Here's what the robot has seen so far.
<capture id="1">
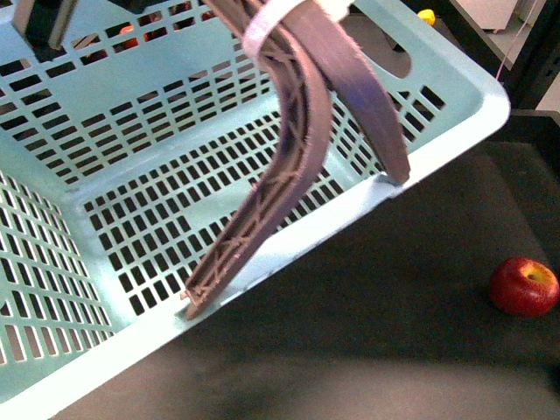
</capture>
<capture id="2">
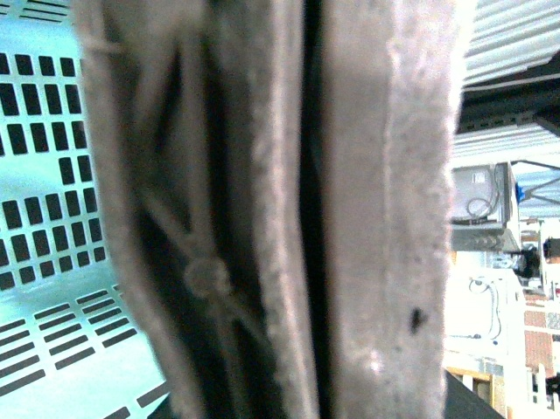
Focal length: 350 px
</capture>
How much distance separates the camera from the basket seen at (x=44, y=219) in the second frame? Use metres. About 0.262 m
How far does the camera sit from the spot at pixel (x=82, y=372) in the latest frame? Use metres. About 0.223 m
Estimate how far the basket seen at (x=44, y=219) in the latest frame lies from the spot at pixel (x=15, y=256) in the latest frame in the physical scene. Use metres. About 0.032 m
